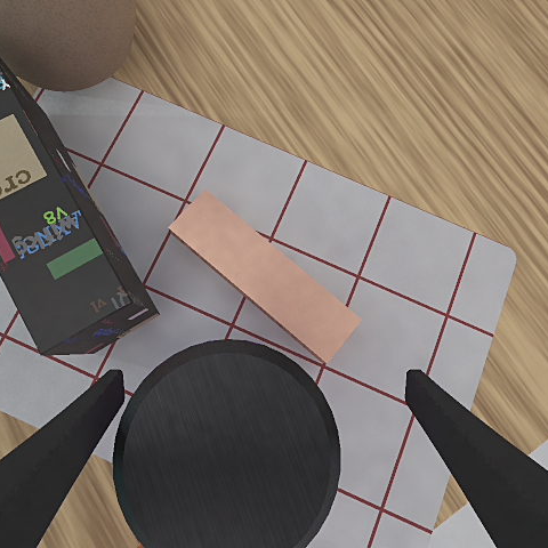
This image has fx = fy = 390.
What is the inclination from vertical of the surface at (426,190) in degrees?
90°
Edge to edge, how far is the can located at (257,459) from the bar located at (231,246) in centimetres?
2 centimeters
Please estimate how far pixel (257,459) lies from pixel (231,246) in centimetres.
14 centimeters
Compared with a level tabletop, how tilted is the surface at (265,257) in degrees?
0°
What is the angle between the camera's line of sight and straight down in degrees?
12°
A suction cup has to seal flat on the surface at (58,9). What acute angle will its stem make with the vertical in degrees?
89°
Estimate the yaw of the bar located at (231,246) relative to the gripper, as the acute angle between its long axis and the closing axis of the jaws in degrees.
41°
